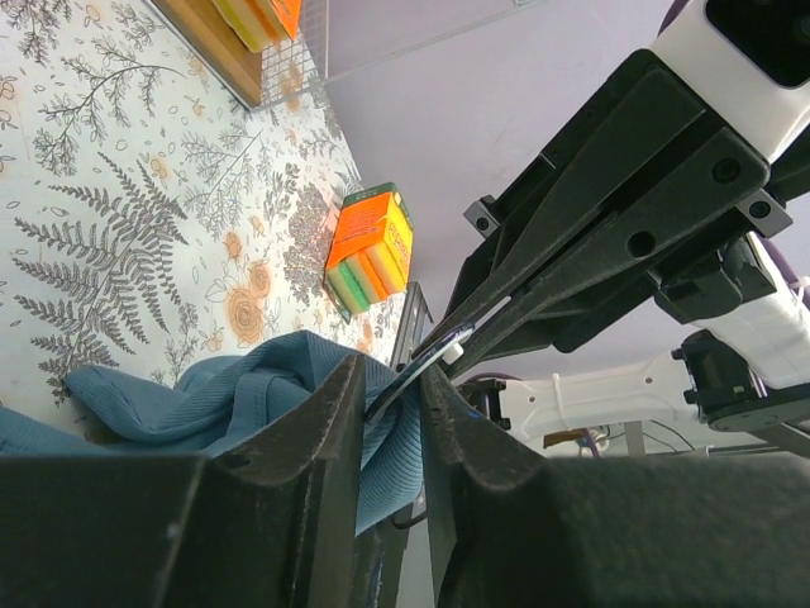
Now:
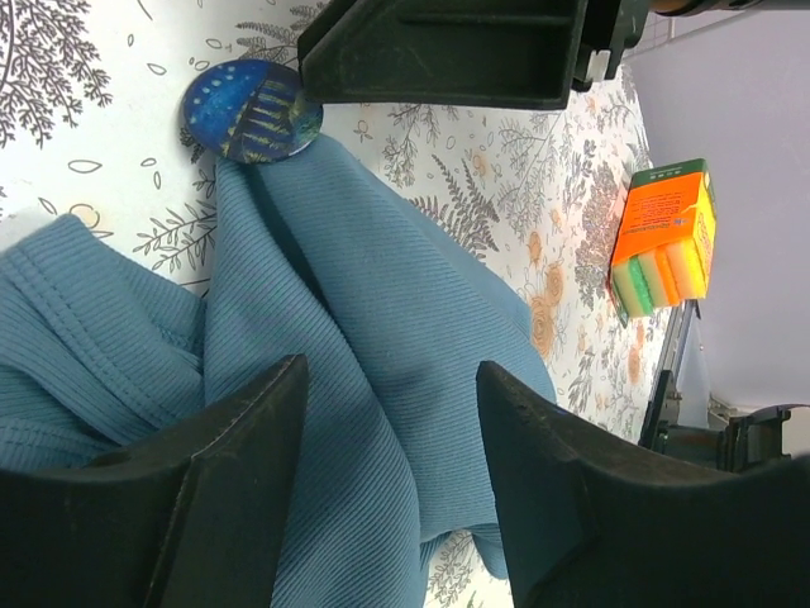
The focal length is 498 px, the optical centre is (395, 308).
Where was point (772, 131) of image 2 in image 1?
[447, 164]
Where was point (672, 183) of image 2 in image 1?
[371, 201]
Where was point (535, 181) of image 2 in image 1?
[230, 190]
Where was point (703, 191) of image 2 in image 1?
[393, 207]
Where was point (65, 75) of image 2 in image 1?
out of view
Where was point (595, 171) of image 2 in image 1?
[301, 190]
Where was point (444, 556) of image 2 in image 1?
hidden
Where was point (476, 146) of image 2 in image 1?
[154, 152]
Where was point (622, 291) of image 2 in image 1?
[339, 291]
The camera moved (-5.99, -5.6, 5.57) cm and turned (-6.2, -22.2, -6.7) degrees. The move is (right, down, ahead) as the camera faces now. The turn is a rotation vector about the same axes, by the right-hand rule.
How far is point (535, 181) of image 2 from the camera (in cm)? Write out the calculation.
In image 1: (230, 190)
Lens distortion: small
With the camera's turn undone = (230, 190) rotated by (6.2, 22.2, 6.7) degrees = (444, 130)
Disparity in x = 444 - 535 = -91 px
Pixels from centre = 444 - 395 = 49 px
Depth = (focal length * move right - pixels from centre * move ahead) / disparity = (498 * (-5.99) - 49 * 5.57) / (-91) = (-2983.02 - 272.93) / (-91) = -3255.95 / (-91) = 35.8 cm
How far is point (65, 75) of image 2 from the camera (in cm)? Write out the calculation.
In image 1: out of view, so can't triangulate
Depth: about 13.3 cm
